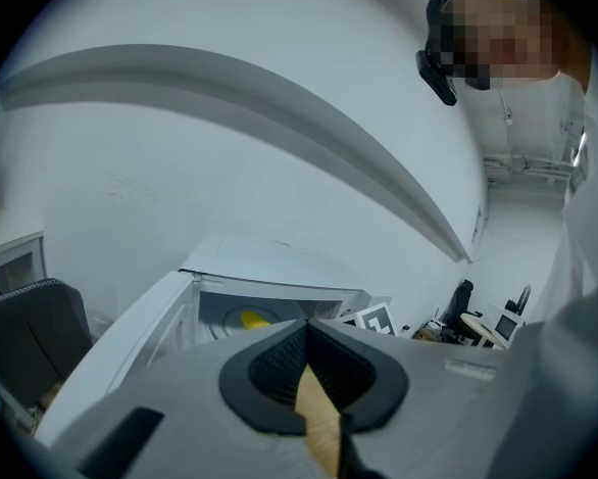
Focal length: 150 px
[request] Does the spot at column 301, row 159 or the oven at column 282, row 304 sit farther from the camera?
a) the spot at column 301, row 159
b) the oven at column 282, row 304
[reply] a
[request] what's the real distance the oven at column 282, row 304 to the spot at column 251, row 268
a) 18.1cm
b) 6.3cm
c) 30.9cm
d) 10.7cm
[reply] c
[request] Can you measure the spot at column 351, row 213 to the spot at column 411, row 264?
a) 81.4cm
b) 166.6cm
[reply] a
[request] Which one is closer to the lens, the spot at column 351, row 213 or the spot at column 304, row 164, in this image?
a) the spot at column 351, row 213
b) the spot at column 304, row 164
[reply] b
